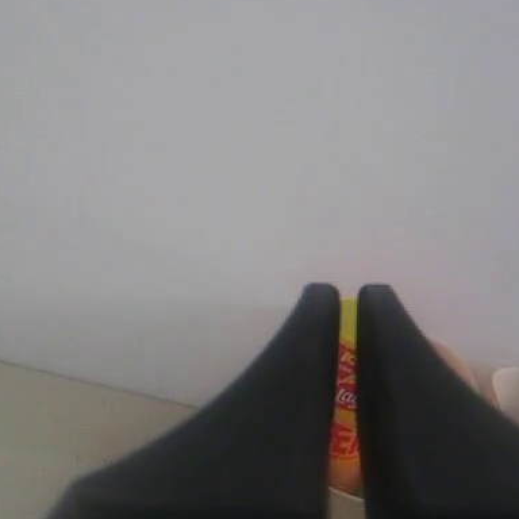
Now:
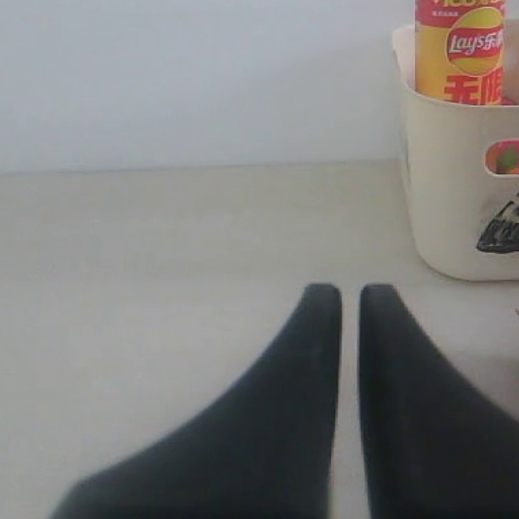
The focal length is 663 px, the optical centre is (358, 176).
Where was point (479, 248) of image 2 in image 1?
out of view
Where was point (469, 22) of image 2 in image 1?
hidden
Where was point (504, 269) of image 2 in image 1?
out of view
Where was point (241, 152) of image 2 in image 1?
[107, 373]
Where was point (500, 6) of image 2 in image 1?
hidden
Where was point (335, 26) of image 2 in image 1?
[243, 289]
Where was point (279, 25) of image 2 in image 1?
[189, 272]
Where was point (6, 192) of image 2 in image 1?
out of view
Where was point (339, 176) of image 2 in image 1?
hidden
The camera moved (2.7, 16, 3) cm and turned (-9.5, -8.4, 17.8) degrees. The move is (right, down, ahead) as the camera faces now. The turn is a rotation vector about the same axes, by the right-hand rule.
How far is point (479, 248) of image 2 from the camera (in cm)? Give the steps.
Same point in image 1: out of view, so can't triangulate
Depth ≈ 47.5 cm
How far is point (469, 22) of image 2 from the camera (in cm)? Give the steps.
Same point in image 1: hidden, so can't triangulate
Depth ≈ 49.2 cm
